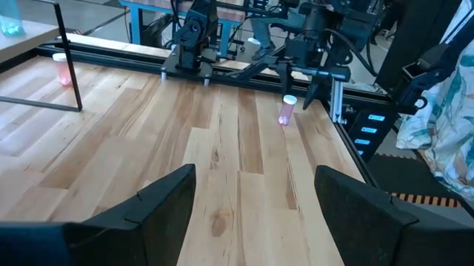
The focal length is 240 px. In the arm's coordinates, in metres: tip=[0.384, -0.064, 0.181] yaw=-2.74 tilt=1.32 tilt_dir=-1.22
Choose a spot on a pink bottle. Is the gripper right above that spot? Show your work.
Pink bottle: at (290, 100)
Where the gripper would land: below the image
Gap right in the image ≈ 0.118 m
Gap up in the image ≈ 0.362 m
Image right, in the arm's axes = (cos(yaw), sin(yaw)) = (cos(-2.74), sin(-2.74)) = (-0.920, -0.391)
Image up, in the arm's axes = (-sin(yaw), cos(yaw)) = (0.391, -0.920)
Move = gap right · image right + gap up · image up = 0.118 · (-0.920, -0.391) + 0.362 · (0.391, -0.920) = (0.033, -0.379) m
New position = tip + move = (0.384, -0.064) + (0.033, -0.379) = (0.417, -0.443) m
Length of the move = √(0.033² + (-0.379)²) = 0.380 m
Lined up (within 0.02 m)? 0.380 ≥ 0.02, so no
